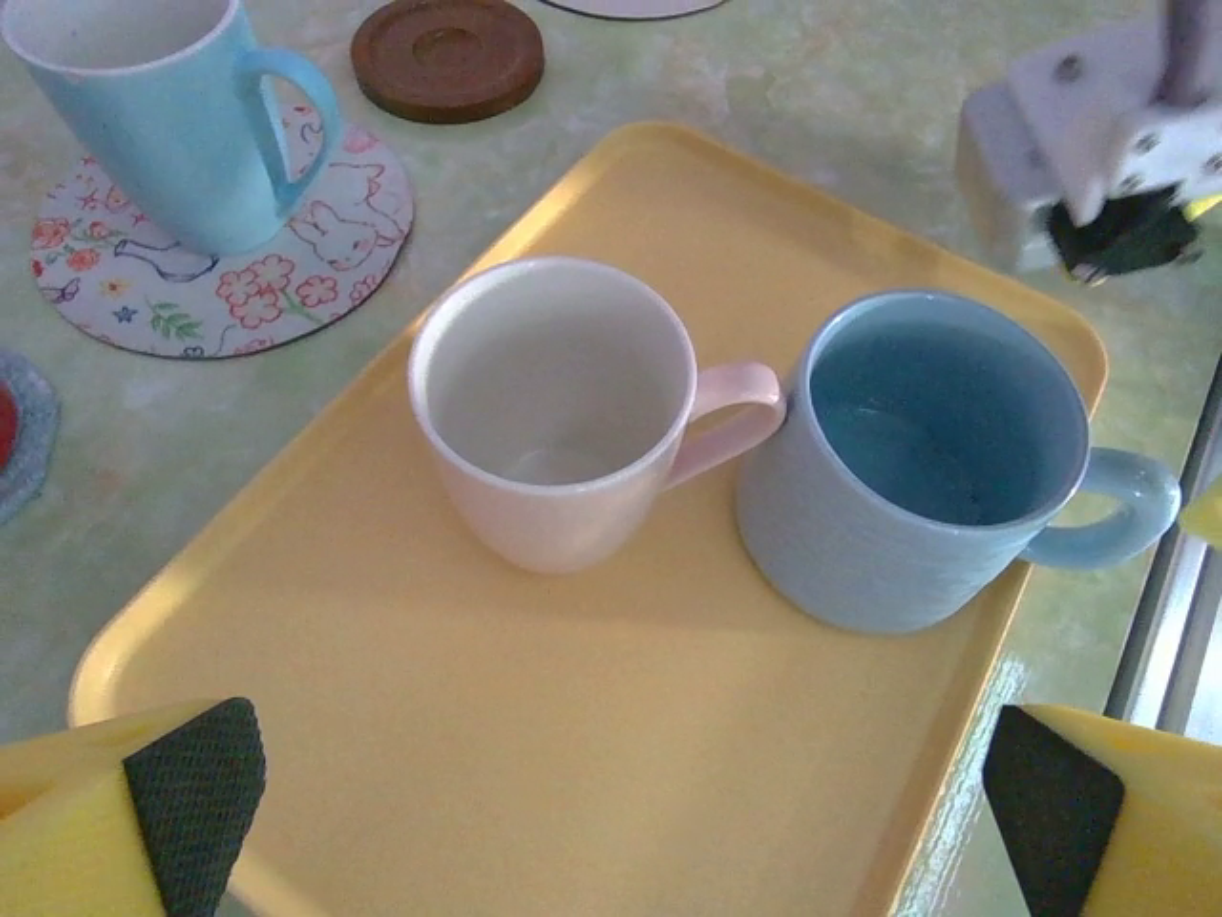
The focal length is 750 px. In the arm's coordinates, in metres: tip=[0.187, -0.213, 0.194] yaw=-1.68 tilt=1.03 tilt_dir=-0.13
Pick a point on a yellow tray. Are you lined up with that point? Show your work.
Yellow tray: at (631, 736)
Where the gripper would land, going straight down: (603, 809)
Error right in the picture: about 0.008 m
Error up in the picture: about 0.024 m
Picture right, in the arm's axes = (cos(yaw), sin(yaw)) = (cos(-1.68), sin(-1.68)) = (-0.109, -0.994)
Picture up, in the arm's axes = (-sin(yaw), cos(yaw)) = (0.994, -0.109)
Move = error right * picture right + error up * picture up = 0.008 * (-0.109, -0.994) + 0.024 * (0.994, -0.109) = (0.023, -0.011) m
Goal = tip + move = (0.187, -0.213) + (0.023, -0.011) = (0.210, -0.224) m
Length of the move = sqrt(0.023^2 + (-0.011)^2) = 0.025 m
Lined up (within 0.02 m)? 0.025 >= 0.02, so no
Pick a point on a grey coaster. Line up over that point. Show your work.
Grey coaster: at (23, 476)
Where the gripper would land, going straight down: (603, 809)
Error right in the picture: about -0.235 m
Error up in the picture: about 0.115 m
Picture right, in the arm's axes = (cos(yaw), sin(yaw)) = (cos(-1.68), sin(-1.68)) = (-0.109, -0.994)
Picture up, in the arm's axes = (-sin(yaw), cos(yaw)) = (0.994, -0.109)
Move = error right * picture right + error up * picture up = -0.235 * (-0.109, -0.994) + 0.115 * (0.994, -0.109) = (0.140, 0.221) m
Goal = tip + move = (0.187, -0.213) + (0.140, 0.221) = (0.327, 0.008) m
Length of the move = sqrt(0.140^2 + 0.221^2) = 0.262 m
Already lined up (within 0.02 m)? 0.262 >= 0.02, so no
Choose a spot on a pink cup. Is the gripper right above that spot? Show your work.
Pink cup: at (558, 386)
Where the gripper would land, going straight down: (603, 809)
Error right in the picture: about -0.020 m
Error up in the picture: about 0.138 m
Picture right, in the arm's axes = (cos(yaw), sin(yaw)) = (cos(-1.68), sin(-1.68)) = (-0.109, -0.994)
Picture up, in the arm's axes = (-sin(yaw), cos(yaw)) = (0.994, -0.109)
Move = error right * picture right + error up * picture up = -0.020 * (-0.109, -0.994) + 0.138 * (0.994, -0.109) = (0.139, 0.005) m
Goal = tip + move = (0.187, -0.213) + (0.139, 0.005) = (0.326, -0.208) m
Length of the move = sqrt(0.139^2 + 0.005^2) = 0.139 m
Lined up (within 0.02 m)? 0.139 >= 0.02, so no
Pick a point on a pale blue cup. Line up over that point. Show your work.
Pale blue cup: at (923, 463)
Where the gripper would land, going straight down: (603, 809)
Error right in the picture: about 0.130 m
Error up in the picture: about 0.133 m
Picture right, in the arm's axes = (cos(yaw), sin(yaw)) = (cos(-1.68), sin(-1.68)) = (-0.109, -0.994)
Picture up, in the arm's axes = (-sin(yaw), cos(yaw)) = (0.994, -0.109)
Move = error right * picture right + error up * picture up = 0.130 * (-0.109, -0.994) + 0.133 * (0.994, -0.109) = (0.118, -0.144) m
Goal = tip + move = (0.187, -0.213) + (0.118, -0.144) = (0.305, -0.357) m
Length of the move = sqrt(0.118^2 + (-0.144)^2) = 0.186 m
Already lined up (within 0.02 m)? 0.186 >= 0.02, so no
